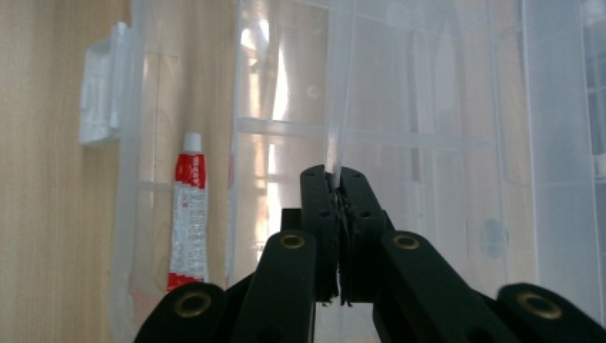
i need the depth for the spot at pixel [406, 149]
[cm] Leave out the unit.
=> 32.6
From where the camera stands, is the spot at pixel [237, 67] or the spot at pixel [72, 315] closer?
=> spot at pixel [72, 315]
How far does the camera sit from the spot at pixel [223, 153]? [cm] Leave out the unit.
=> 28.6
